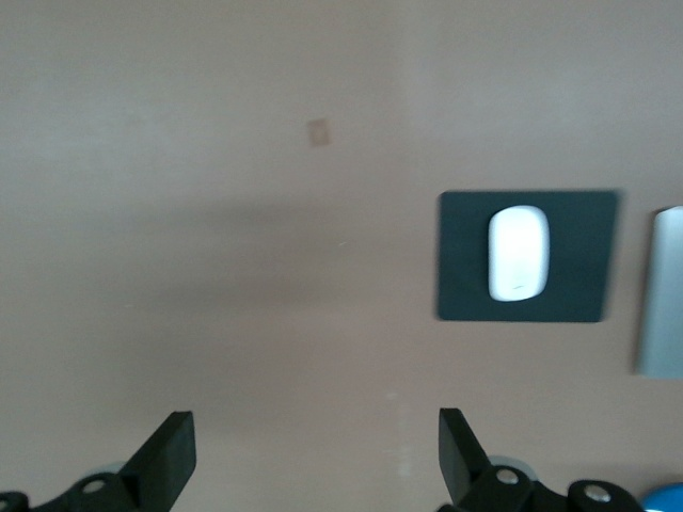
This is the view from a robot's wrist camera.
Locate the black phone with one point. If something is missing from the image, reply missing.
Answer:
missing
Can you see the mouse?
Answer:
yes
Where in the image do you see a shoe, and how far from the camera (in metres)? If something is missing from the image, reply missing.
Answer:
missing
